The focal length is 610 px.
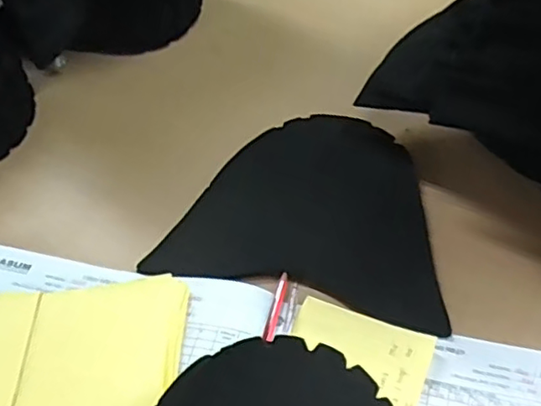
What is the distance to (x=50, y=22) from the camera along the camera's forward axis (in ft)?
2.045

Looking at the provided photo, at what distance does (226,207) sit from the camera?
21.88 inches

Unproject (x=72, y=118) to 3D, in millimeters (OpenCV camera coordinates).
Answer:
(-196, -83, 625)

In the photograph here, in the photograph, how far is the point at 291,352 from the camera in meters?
0.426

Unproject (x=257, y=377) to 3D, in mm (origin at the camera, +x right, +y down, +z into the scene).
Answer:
(-9, 123, 423)

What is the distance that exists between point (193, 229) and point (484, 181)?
272 millimetres

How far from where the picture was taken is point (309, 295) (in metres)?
0.488

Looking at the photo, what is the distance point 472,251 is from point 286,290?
0.547 ft

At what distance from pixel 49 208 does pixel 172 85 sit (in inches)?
7.24

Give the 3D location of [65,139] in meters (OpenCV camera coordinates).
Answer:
(-0.201, -0.062, 0.617)

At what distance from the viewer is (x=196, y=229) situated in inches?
21.37

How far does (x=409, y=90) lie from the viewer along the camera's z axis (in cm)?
52.7

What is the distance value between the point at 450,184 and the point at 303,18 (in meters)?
0.328

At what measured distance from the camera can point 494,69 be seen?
18.49 inches

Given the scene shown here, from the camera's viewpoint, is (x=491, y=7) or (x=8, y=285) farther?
(x=8, y=285)

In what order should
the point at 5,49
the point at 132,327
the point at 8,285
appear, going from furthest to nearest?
1. the point at 5,49
2. the point at 8,285
3. the point at 132,327

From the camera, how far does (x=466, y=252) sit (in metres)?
0.514

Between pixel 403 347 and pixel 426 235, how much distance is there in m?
0.116

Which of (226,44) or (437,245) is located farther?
(226,44)

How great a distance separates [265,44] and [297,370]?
1.474 feet

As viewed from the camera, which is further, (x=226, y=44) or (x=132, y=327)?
(x=226, y=44)

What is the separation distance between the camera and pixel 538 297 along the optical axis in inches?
19.28

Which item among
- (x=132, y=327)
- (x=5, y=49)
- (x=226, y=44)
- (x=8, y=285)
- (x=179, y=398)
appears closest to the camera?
(x=179, y=398)
